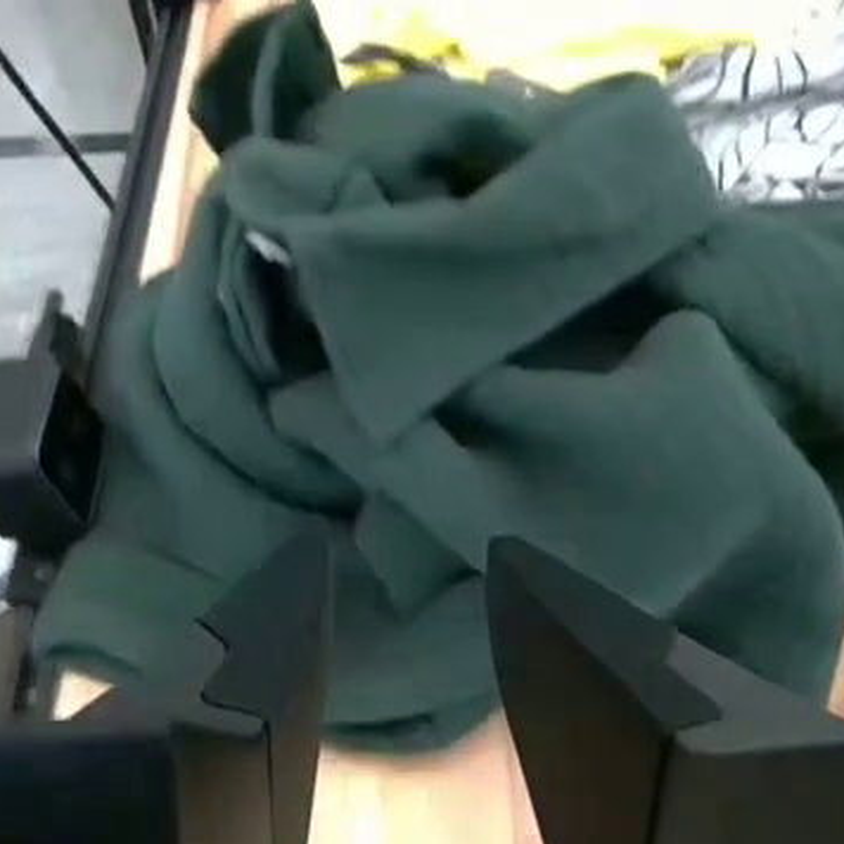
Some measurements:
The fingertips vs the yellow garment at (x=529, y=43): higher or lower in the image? lower
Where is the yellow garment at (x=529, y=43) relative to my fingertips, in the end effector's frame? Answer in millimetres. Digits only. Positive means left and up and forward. (-70, 96, 269)
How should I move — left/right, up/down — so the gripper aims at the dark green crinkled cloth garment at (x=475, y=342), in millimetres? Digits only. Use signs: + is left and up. (-23, 9)
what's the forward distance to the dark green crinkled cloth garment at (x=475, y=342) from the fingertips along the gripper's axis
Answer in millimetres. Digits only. 91
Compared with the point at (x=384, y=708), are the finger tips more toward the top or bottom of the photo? top
